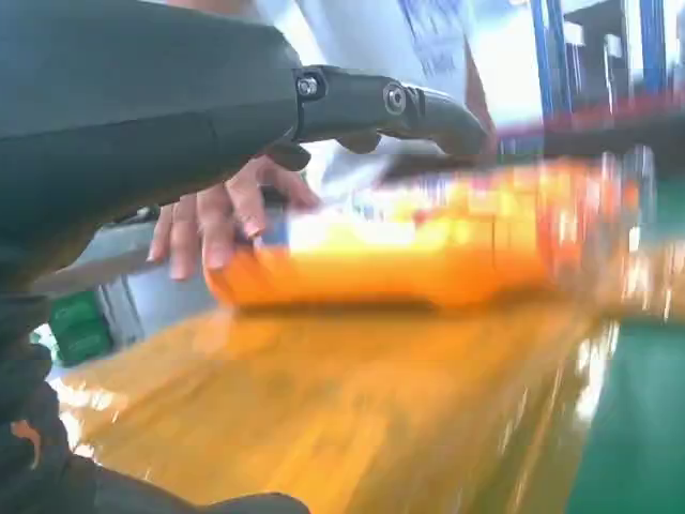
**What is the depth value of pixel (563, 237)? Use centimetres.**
28 cm

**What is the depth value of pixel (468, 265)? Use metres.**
0.28 m

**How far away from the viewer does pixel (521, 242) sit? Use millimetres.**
269 mm

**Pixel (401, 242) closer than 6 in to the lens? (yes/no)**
No

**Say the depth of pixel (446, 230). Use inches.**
11 in

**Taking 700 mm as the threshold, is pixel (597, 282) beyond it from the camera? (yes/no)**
No

